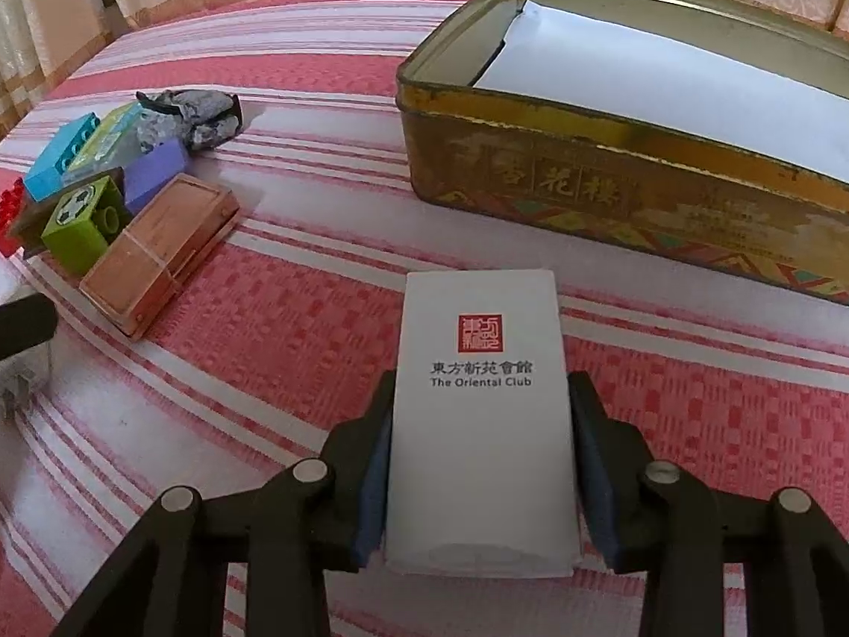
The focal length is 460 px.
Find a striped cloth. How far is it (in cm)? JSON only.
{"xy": [776, 424], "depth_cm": 11.7}
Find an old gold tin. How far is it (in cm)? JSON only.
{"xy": [709, 200], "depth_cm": 13.5}
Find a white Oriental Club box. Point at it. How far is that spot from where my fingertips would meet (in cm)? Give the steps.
Where the fingertips would meet: pixel (485, 390), depth: about 12.9 cm
White Oriental Club box: pixel (483, 409), depth: about 10.0 cm
Forward = object depth - fingertip depth = 10.0 - 12.9 = -2.9 cm
Right of the fingertips: about -0.1 cm
Down from the fingertips: about -0.4 cm
Distance = sqrt(forward^2 + right^2 + down^2) = sqrt((-2.9)^2 + (-0.1)^2 + (-0.4)^2) = 2.9 cm
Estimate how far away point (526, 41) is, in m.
0.268
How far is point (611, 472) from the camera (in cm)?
7.8
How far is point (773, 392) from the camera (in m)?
0.124
